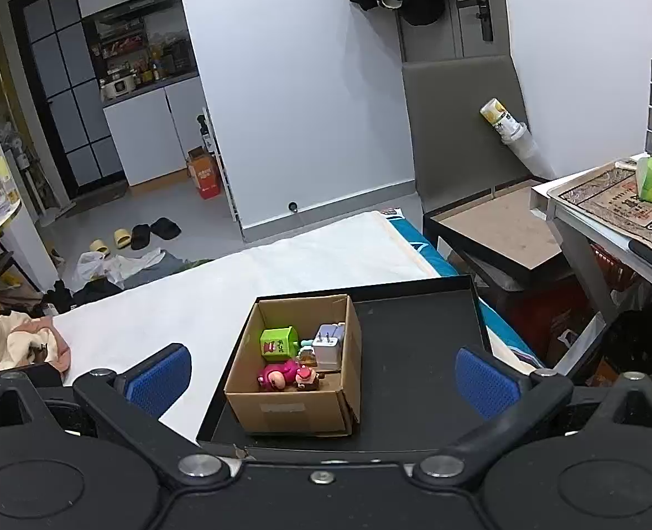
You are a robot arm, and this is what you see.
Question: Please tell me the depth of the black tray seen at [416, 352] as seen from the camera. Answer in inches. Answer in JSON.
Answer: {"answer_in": 24.7}

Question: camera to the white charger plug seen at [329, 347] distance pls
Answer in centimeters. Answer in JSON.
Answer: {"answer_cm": 60.0}

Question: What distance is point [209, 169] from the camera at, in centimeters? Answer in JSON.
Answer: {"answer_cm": 243.9}

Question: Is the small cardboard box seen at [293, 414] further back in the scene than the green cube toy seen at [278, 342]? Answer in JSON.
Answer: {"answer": false}

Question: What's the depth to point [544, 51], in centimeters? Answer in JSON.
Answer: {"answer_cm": 89.8}

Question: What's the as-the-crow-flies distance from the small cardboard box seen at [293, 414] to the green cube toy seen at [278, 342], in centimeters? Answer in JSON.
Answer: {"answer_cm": 15.5}

